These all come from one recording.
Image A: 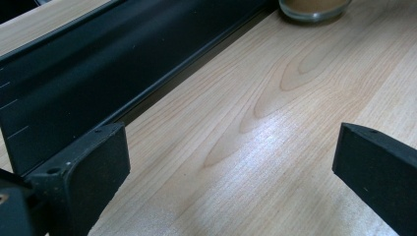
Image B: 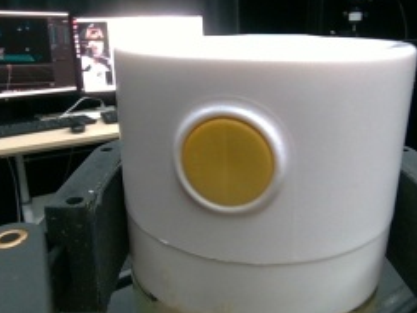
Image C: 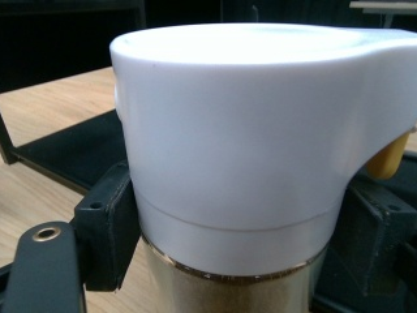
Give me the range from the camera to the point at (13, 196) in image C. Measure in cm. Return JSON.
{"answer_cm": 14.1}
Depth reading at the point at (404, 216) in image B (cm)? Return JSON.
{"answer_cm": 8.1}
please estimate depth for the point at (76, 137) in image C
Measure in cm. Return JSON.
{"answer_cm": 18.3}
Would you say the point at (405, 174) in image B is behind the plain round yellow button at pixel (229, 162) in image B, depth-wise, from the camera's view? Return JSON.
{"answer": true}
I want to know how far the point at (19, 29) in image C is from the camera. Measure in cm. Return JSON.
{"answer_cm": 93.1}
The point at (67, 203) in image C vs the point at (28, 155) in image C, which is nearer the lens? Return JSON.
{"answer": "point at (67, 203) in image C"}
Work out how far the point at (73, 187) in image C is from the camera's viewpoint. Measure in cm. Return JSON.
{"answer_cm": 14.1}
